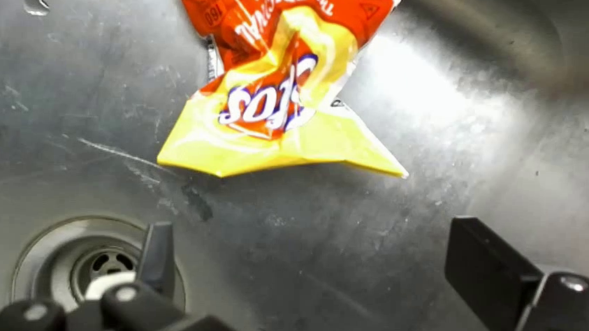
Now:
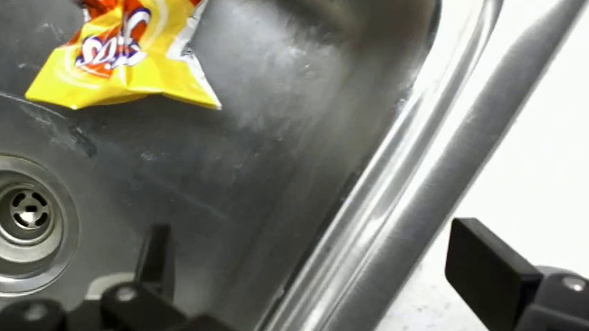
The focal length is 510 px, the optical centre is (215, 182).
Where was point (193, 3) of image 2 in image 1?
[359, 45]
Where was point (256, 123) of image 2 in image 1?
[406, 184]
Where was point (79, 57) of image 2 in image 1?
[223, 112]
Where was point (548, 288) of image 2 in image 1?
on the gripper
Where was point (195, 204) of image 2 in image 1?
[326, 277]
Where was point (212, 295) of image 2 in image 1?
out of view
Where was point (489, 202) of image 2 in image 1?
out of view
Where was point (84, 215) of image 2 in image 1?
[192, 289]
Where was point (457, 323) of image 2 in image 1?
out of view
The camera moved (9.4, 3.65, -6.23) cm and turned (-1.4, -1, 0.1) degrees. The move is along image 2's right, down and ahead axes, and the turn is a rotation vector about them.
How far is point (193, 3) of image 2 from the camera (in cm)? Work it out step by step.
Same point in image 1: (359, 45)
Lens distortion: small
Without the rotation = (359, 45) rotated by (1.4, 1, -0.1) degrees = (369, 31)
Shift in x = 369 - 193 = 176 px
Pixels from centre = 369 - 215 = 154 px
Depth = (focal length · move right - pixels from centre · move ahead) / shift = (510 · 9.4 - 154 · (-6.23)) / 176 = (4794 - (-959.42)) / 176 = 5753.42 / 176 = 32.7 cm
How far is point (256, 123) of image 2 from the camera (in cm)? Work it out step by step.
Same point in image 1: (406, 184)
Lens distortion: small
Without the rotation = (406, 184) rotated by (1.4, 1, -0.1) degrees = (416, 171)
Shift in x = 416 - 256 = 160 px
Pixels from centre = 416 - 215 = 201 px
Depth = (focal length · move right - pixels from centre · move ahead) / shift = (510 · 9.4 - 201 · (-6.23)) / 160 = (4794 - (-1252.23)) / 160 = 6046.23 / 160 = 37.8 cm
